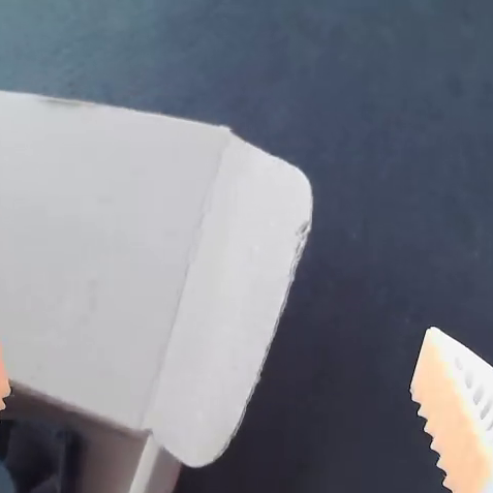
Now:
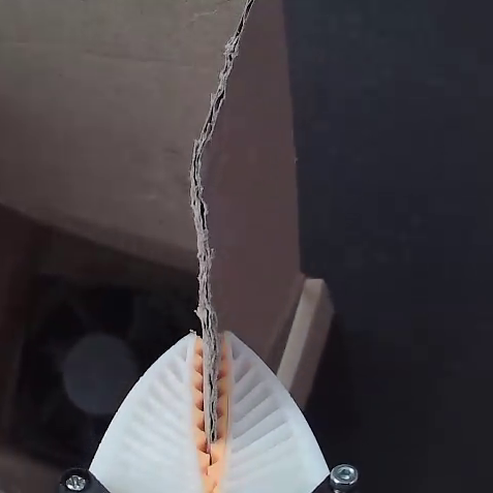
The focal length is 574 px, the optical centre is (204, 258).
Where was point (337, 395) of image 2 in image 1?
out of view
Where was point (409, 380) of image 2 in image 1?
out of view
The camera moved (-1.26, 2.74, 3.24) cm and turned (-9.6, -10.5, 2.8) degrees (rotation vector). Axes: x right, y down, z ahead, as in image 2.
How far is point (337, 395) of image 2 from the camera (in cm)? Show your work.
In image 1: out of view, so can't triangulate
Depth by eye ≈ 26.5 cm
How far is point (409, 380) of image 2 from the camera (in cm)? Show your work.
In image 1: out of view, so can't triangulate
Depth by eye ≈ 25.6 cm
